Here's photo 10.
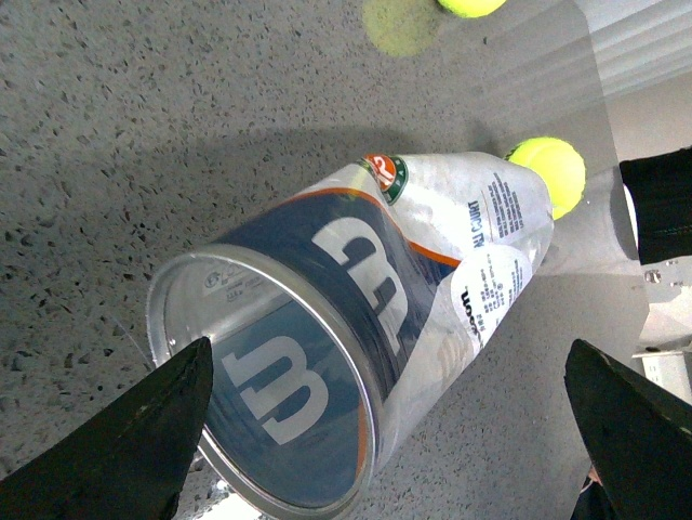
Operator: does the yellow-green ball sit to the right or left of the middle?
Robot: right
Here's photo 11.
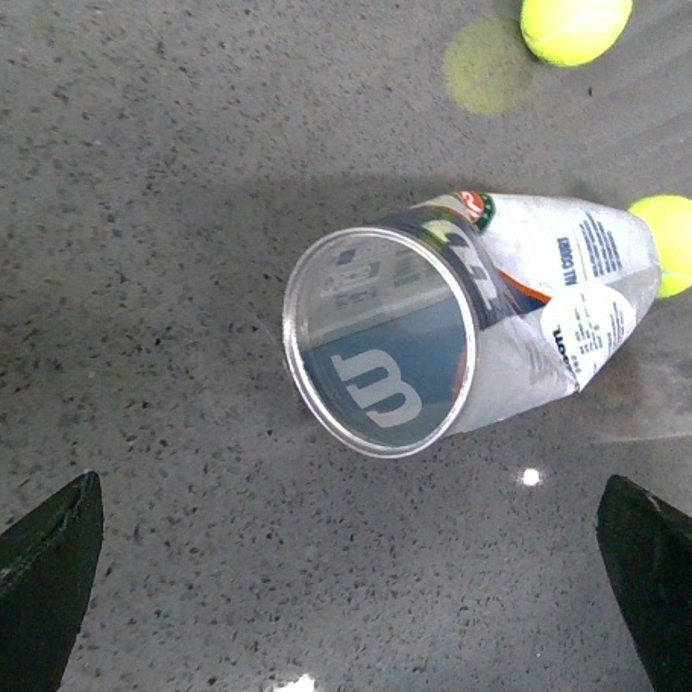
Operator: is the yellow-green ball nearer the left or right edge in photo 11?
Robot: right
